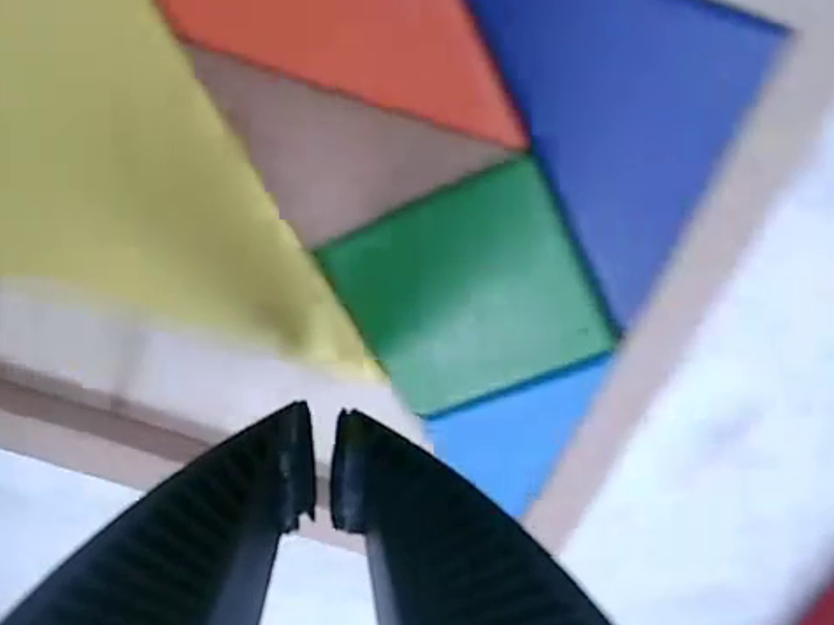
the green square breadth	39 millimeters
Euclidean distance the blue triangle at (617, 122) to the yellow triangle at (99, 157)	82 millimeters
